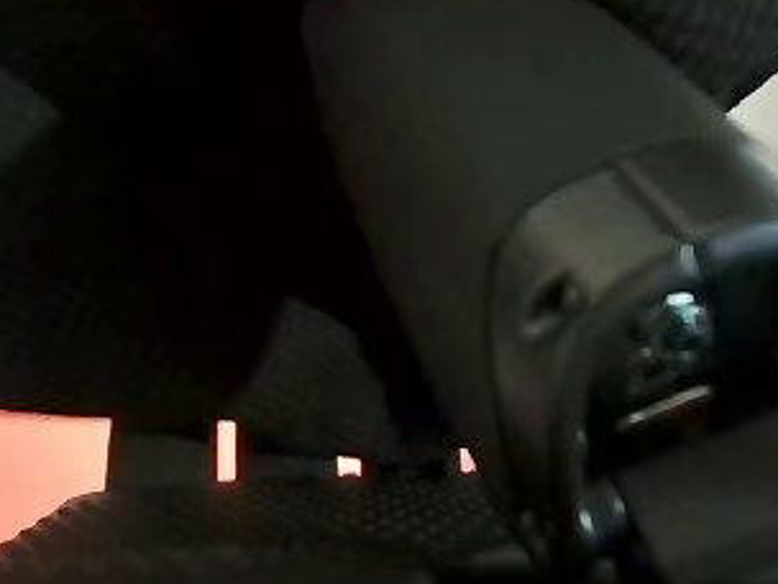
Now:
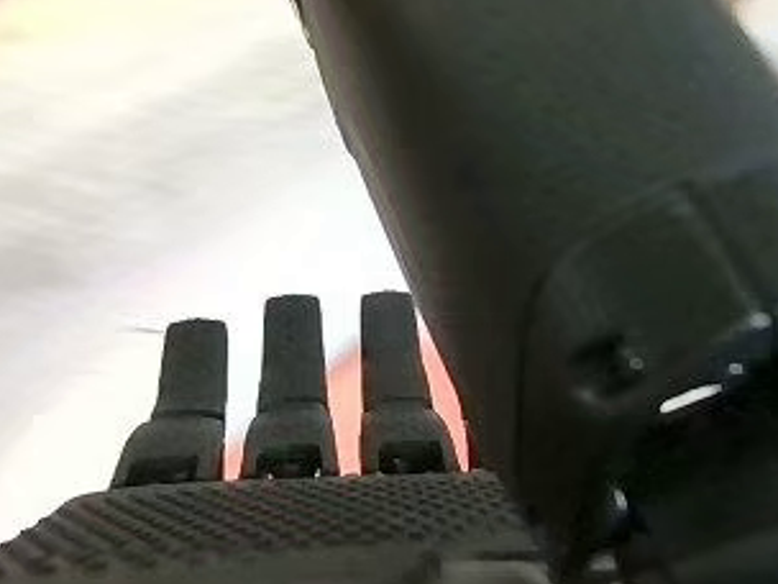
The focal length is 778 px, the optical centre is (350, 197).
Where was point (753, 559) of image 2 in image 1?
on the gripper
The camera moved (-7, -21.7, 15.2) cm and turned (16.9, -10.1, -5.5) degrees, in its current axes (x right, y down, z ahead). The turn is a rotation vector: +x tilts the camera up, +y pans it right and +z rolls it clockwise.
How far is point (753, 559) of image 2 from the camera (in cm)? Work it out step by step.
Match in image 1: it moves with the camera, so can't triangulate
Depth ≈ 5.1 cm
